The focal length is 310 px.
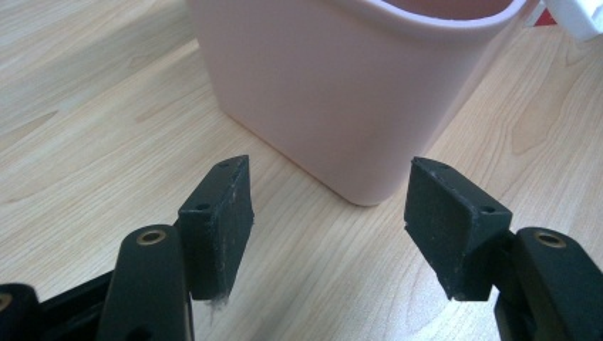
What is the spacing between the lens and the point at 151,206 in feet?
0.630

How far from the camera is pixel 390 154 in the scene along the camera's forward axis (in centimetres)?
13.9

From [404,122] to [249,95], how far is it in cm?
9.9

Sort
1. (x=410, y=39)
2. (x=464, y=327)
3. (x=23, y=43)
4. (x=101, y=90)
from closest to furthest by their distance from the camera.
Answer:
(x=410, y=39)
(x=464, y=327)
(x=101, y=90)
(x=23, y=43)

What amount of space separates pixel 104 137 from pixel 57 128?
3.7 cm

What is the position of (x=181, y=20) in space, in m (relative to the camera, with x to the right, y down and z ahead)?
(-0.115, -0.144, 0.294)

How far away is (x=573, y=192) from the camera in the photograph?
0.661 ft

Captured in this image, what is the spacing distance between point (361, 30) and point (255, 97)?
9.3 centimetres

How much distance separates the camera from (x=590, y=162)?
0.214 meters

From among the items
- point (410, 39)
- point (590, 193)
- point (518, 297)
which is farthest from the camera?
point (590, 193)

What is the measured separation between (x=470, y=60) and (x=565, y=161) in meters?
0.180

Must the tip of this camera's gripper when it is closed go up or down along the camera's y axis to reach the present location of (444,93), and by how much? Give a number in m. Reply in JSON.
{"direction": "up", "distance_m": 0.034}

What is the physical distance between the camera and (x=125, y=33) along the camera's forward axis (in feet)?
0.927

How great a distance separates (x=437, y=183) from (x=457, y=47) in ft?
0.133

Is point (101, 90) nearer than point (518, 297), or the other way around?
point (518, 297)

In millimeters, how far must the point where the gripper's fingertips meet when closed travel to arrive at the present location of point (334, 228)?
79

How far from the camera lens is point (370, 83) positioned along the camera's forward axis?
0.370ft

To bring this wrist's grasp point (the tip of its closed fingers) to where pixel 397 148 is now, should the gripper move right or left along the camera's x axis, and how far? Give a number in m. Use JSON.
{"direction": "right", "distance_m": 0.033}

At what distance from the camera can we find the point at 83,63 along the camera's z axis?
0.260 m

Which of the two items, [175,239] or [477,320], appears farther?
[477,320]

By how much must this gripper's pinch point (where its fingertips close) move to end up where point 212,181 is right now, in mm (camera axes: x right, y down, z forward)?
(-35, -5, -26)

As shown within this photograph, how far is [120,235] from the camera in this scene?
0.598 feet

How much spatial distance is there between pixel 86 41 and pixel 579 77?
0.432 meters

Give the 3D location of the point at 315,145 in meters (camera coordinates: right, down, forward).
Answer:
(0.007, -0.014, 0.171)

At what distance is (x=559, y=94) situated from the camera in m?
0.250

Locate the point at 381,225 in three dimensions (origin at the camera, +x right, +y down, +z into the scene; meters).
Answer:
(0.049, 0.033, 0.188)
